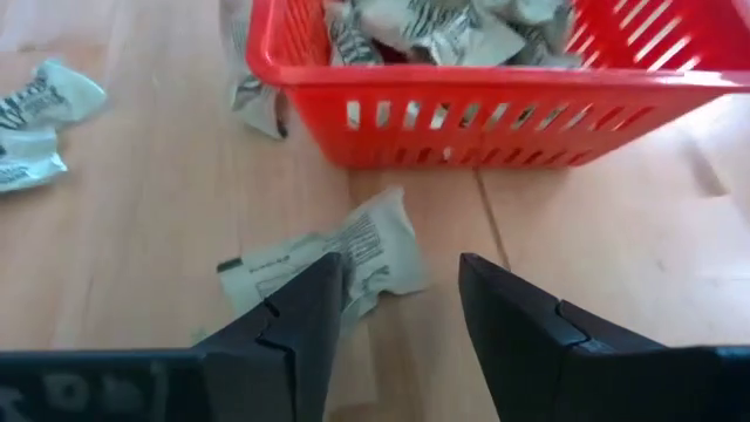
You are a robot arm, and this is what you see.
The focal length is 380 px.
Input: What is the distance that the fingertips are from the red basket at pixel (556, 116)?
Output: Close to 56 mm.
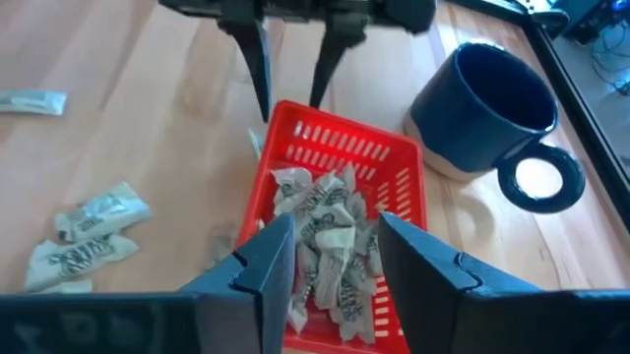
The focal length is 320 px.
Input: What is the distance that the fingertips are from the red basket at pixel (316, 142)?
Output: Close to 142 mm.
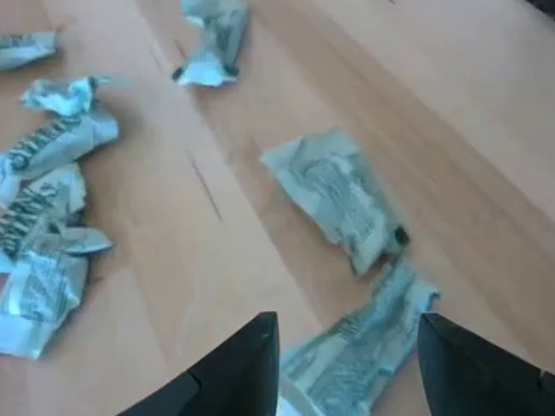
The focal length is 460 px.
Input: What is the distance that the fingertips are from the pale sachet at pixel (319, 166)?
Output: Close to 64 mm.
